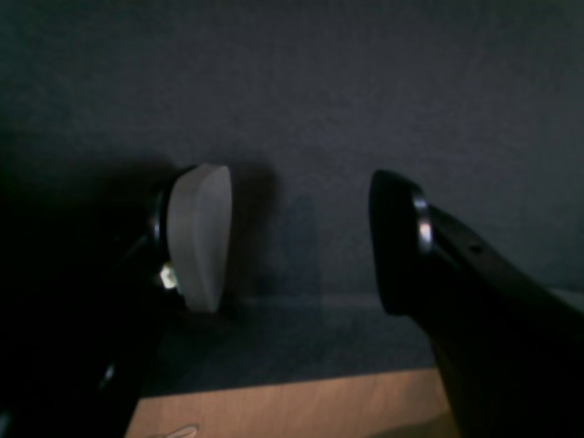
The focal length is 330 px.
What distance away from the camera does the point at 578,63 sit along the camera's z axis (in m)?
0.195

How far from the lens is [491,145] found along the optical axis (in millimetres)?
191

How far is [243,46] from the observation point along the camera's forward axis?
0.459 ft

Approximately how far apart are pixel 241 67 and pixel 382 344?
0.174 meters

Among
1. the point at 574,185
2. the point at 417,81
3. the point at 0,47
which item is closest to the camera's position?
the point at 0,47

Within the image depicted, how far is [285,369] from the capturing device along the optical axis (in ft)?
0.623

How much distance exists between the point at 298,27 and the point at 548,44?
0.149 m

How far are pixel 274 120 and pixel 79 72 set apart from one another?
0.077 m

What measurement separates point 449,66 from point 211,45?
0.119 m

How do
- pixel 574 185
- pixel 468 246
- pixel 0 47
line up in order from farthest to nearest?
pixel 574 185
pixel 0 47
pixel 468 246

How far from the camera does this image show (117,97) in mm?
131

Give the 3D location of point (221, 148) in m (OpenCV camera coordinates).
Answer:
(-0.031, -0.031, 0.148)

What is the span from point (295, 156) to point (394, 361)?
0.148 metres

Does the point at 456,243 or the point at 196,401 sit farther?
the point at 196,401

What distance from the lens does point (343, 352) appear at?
19.9cm

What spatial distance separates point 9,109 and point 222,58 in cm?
8.1

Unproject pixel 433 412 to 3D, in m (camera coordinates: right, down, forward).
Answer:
(0.102, 0.140, 0.239)

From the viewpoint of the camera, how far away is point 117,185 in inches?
5.49

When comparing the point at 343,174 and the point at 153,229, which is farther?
the point at 343,174

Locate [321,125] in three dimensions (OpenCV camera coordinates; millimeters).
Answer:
(14, -45, 158)

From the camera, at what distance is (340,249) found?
179 mm

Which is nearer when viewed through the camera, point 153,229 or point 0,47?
point 153,229

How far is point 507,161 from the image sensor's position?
0.648 ft
